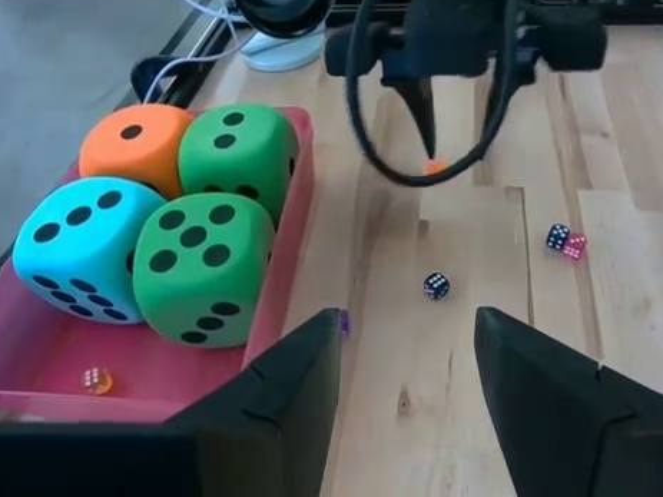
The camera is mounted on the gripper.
[request] If the wrist rolled 180 degrees so the camera is upside down, would the green die at (204, 244) show up to the left or right of the blue die at (83, 225)?
A. left
B. right
[reply] A
[request] In a 180-degree rotated copy of this photo, is the gripper to the right of the blue die at (83, 225)?
A. yes
B. no
[reply] B
[request] Would the left arm have the shorter reach to the pink tray at (23, 348), if arms stood at the photo's left and right edges?
A. yes
B. no
[reply] A
[request] If this photo were flipped vertically, which side would the pink tray at (23, 348) be on, left or right?
A. left
B. right
[reply] A
